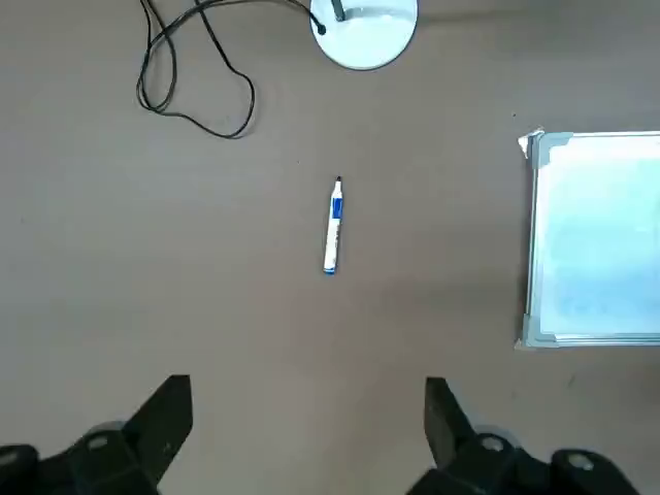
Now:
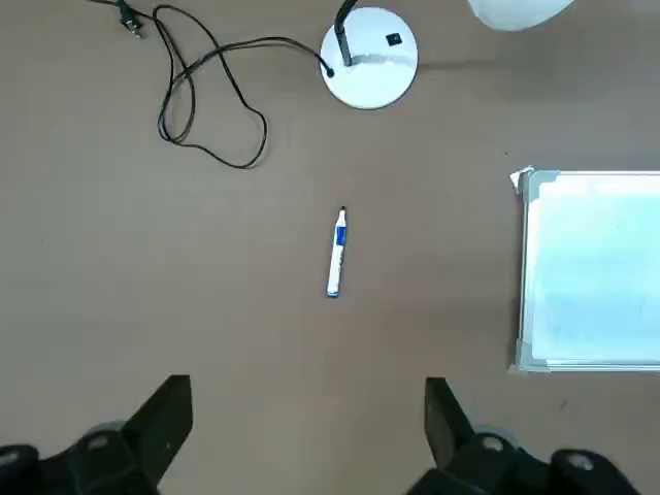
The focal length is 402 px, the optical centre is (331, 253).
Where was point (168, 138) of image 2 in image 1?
[149, 107]
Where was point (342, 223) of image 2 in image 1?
[339, 194]
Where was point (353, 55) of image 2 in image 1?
[346, 8]
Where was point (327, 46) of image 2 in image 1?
[317, 1]
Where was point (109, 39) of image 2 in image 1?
out of view
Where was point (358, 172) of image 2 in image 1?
[354, 140]
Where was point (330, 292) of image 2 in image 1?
[327, 268]
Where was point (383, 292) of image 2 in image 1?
[382, 267]
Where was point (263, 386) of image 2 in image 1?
[259, 366]
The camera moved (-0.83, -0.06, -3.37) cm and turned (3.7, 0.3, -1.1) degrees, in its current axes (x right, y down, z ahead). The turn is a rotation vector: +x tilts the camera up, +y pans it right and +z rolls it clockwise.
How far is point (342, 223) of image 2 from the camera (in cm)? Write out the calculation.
Match in image 1: (339, 194)
Lens distortion: small
Without the rotation = (339, 194) rotated by (-3.7, -0.3, 1.1) degrees = (338, 220)
Parallax in x = 338 - 342 = -4 px, too small to triangulate
Estimated depth ≈ 59.5 cm
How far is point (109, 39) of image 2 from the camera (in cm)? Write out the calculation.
Match in image 1: out of view, so can't triangulate
Estimated depth ≈ 59.2 cm
